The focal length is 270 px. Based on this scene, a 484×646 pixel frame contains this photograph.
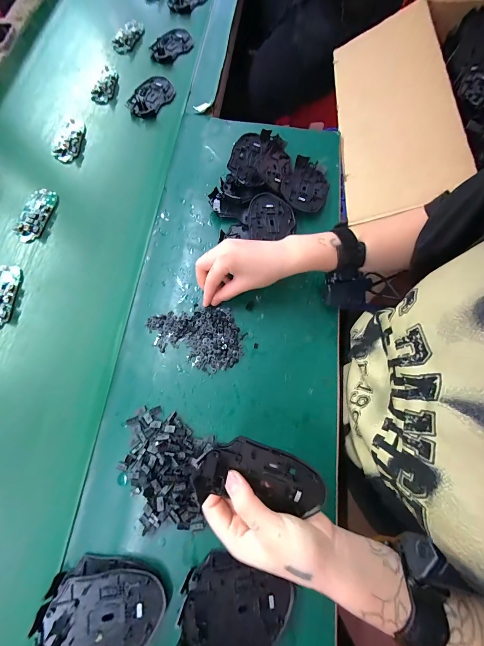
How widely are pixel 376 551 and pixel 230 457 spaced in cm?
16.6

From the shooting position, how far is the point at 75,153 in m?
0.482

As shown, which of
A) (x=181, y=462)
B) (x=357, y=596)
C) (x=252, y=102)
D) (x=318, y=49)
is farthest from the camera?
(x=252, y=102)

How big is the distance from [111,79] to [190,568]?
0.809 m

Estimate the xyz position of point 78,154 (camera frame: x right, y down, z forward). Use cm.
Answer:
(-29.5, -30.4, 48.7)

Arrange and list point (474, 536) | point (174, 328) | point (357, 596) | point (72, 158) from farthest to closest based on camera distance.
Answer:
point (72, 158), point (174, 328), point (357, 596), point (474, 536)

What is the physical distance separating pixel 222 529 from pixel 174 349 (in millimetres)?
211

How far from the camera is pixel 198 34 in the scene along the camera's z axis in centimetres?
60.3

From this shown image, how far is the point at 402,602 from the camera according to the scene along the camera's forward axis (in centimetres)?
22.6

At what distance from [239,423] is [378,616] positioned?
0.661 ft

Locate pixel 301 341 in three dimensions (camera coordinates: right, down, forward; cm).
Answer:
(8.3, 2.6, 37.4)

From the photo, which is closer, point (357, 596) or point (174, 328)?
point (357, 596)

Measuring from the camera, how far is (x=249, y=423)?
1.119 feet

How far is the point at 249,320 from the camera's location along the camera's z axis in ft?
1.272

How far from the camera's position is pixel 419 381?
9.24 inches

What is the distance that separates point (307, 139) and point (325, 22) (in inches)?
25.25

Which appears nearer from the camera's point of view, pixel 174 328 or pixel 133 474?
pixel 133 474

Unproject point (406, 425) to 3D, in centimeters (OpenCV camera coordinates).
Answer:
(14.8, 9.3, 24.2)

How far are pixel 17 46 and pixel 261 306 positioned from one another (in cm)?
78.0

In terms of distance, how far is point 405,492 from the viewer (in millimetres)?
230

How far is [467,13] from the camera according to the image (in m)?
0.524

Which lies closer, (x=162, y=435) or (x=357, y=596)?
(x=357, y=596)

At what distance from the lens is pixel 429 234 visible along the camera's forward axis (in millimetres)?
293
